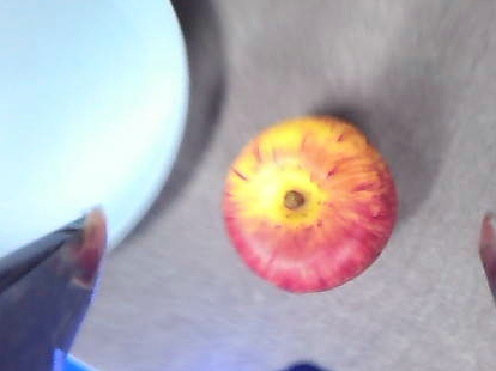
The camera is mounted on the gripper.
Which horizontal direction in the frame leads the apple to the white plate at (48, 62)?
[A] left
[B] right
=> [A]
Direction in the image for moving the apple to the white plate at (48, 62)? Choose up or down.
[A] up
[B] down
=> [A]
